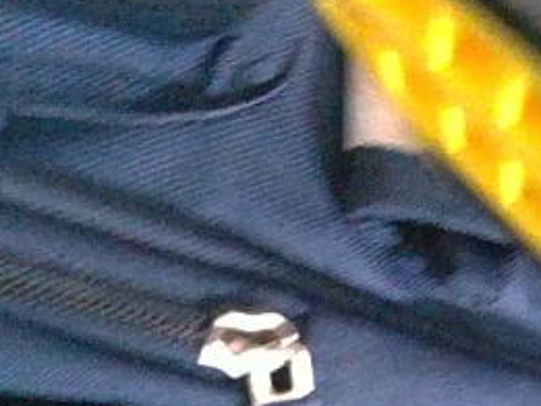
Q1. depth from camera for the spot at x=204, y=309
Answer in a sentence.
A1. Seen from the camera, the spot at x=204, y=309 lies at a depth of 12.4 cm.

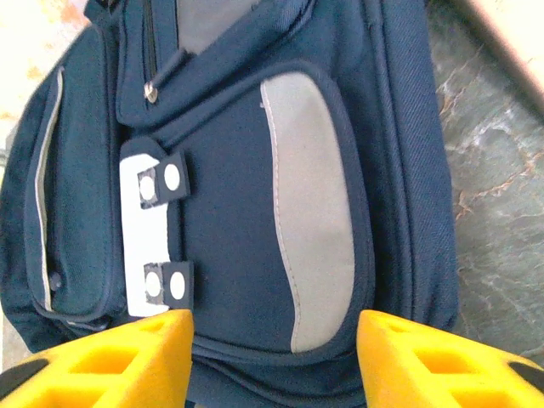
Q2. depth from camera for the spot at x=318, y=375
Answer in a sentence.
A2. Seen from the camera, the spot at x=318, y=375 lies at a depth of 13.6 cm.

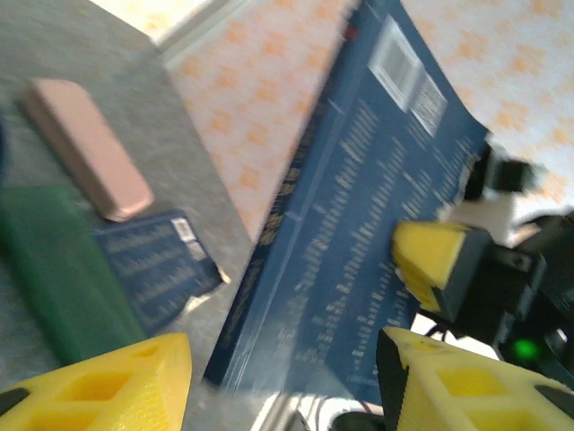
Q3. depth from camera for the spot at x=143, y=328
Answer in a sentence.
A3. Seen from the camera, the spot at x=143, y=328 lies at a depth of 35.9 cm.

